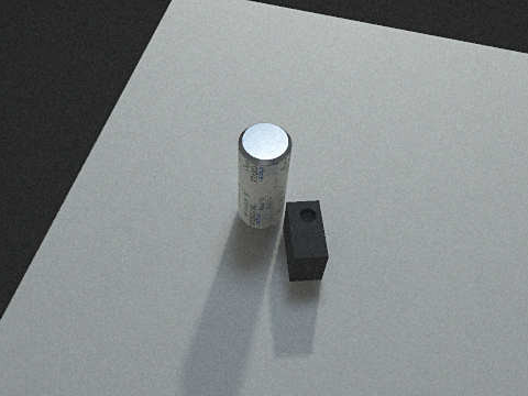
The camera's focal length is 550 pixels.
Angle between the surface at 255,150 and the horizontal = 1°
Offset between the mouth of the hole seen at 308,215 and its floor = 0.9 centimetres
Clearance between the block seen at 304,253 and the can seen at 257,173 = 0.7 centimetres
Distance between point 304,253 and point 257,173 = 9.6 centimetres
